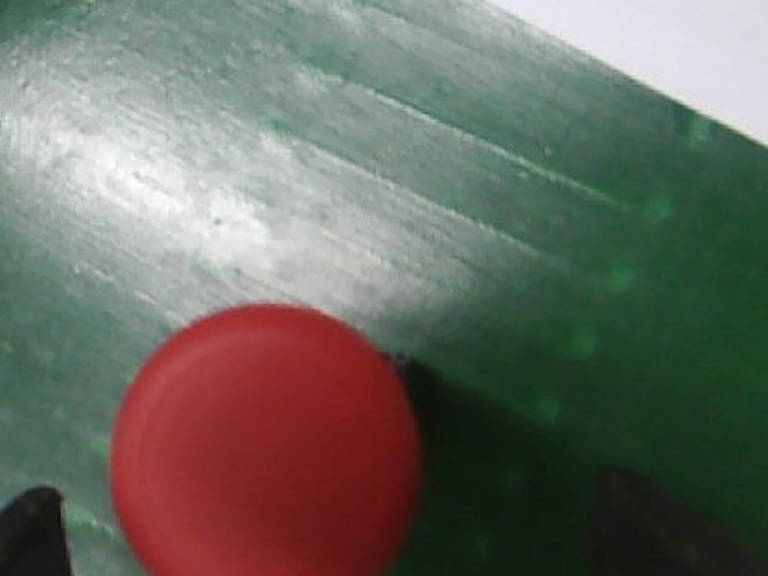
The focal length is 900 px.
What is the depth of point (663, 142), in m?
0.18
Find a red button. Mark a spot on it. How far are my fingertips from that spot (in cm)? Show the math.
Where the fingertips would meet: pixel (343, 549), depth ≈ 11.7 cm
Red button: pixel (266, 460), depth ≈ 10.9 cm
Ahead = object depth − fingertip depth = 10.9 − 11.7 = -0.8 cm
Right of the fingertips ≈ -0.9 cm
Down from the fingertips ≈ -1.3 cm
Distance = √(ahead² + right² + down²) = √((-0.8)² + (-0.9)² + (-1.3)²) = 1.8 cm
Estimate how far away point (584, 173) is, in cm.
17.7
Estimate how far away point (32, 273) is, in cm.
18.8
